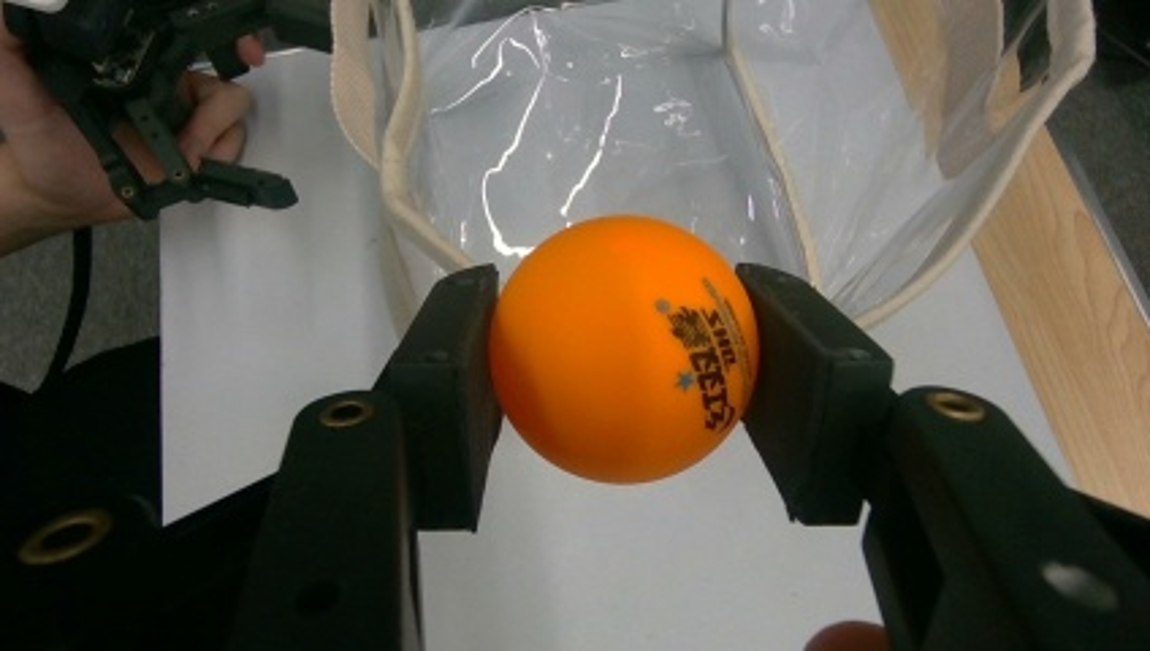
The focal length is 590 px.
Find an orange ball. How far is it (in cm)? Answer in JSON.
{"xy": [622, 348], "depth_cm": 8.5}
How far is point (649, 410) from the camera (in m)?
0.085
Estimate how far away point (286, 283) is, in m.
0.356
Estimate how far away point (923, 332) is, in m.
0.343
